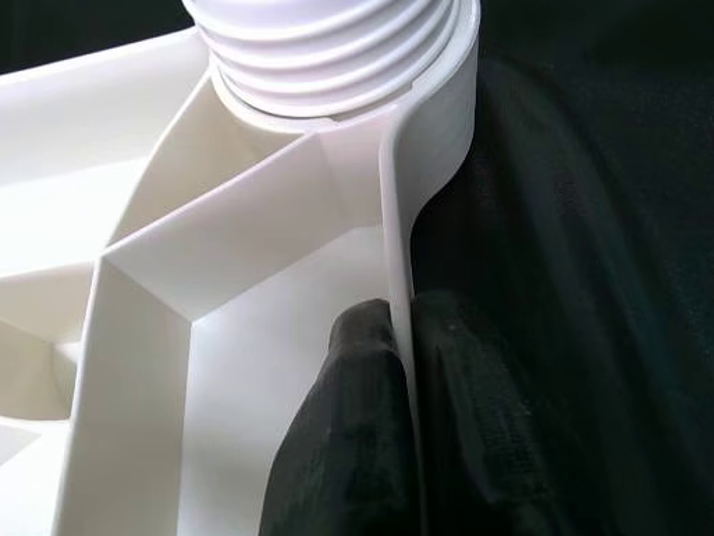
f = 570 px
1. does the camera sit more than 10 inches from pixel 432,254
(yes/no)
no
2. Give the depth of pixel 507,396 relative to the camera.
about 2.5 inches
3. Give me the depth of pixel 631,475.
about 3.9 inches
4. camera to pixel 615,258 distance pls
about 4.6 inches
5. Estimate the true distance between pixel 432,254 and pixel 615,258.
about 1.5 inches
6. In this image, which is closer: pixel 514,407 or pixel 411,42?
pixel 514,407
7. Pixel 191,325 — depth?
about 5.9 inches
